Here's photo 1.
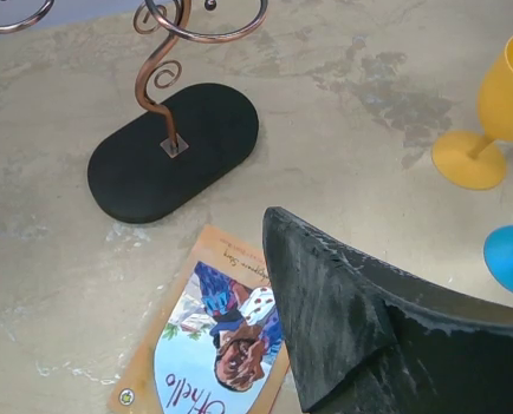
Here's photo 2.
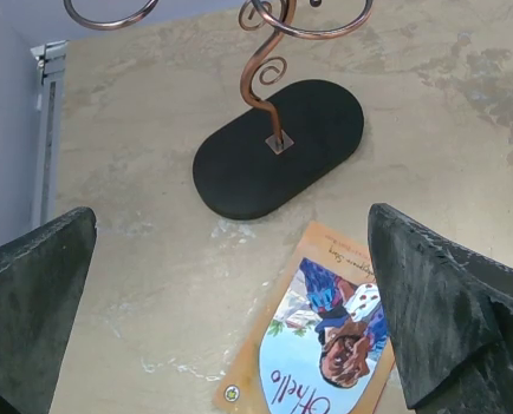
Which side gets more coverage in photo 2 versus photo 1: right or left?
Left.
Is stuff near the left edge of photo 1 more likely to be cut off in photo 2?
No.
